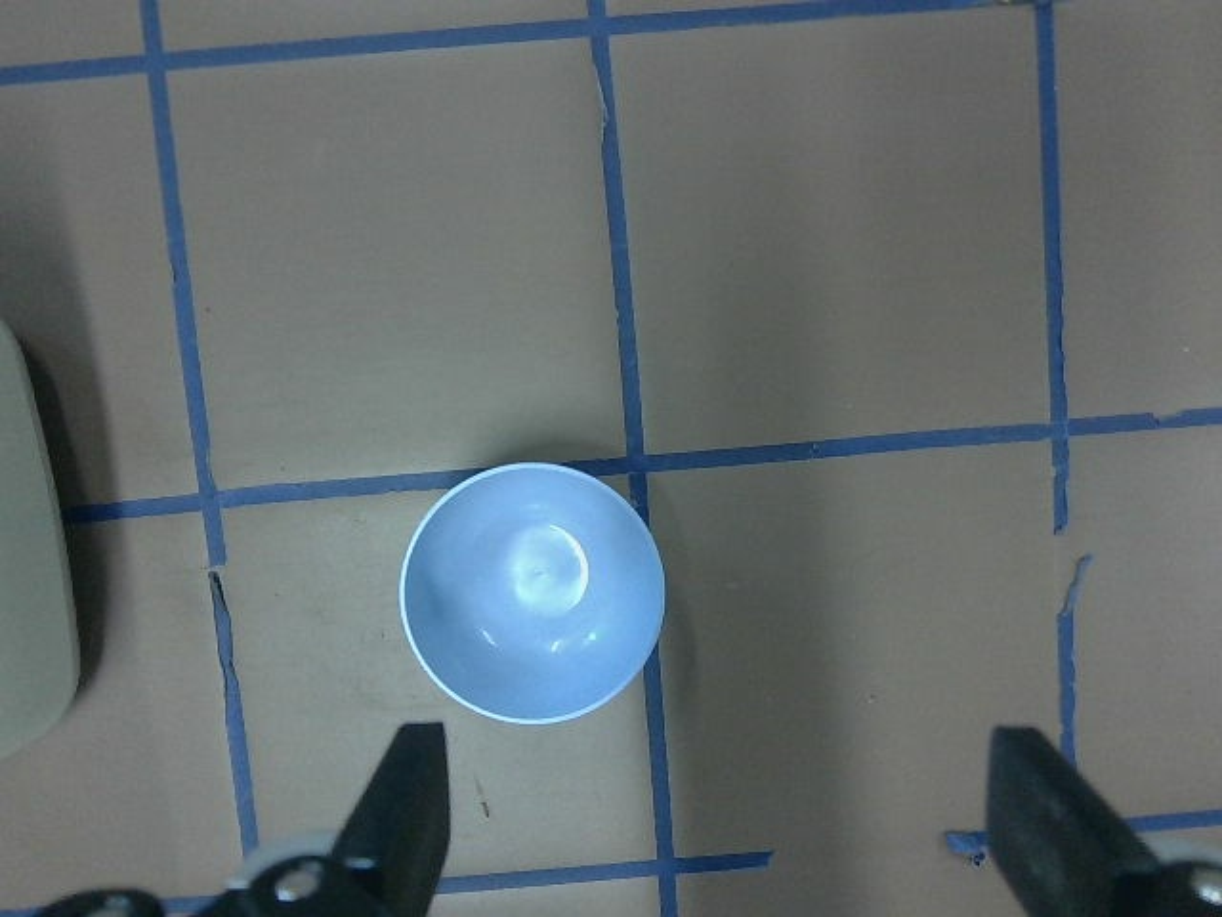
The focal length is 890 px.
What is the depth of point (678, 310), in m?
0.49
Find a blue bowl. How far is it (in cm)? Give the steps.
Position in the image: (531, 591)
Edges: (400, 594), (663, 594)
Size in the image = 663 − 400 = 263 px
Actual size ≈ 13.5 cm
Depth = focal length × actual size ÷ size in the image = 890 × 13.5 ÷ 263 = 45.7 cm
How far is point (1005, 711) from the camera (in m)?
0.52
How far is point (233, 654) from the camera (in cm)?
50.2
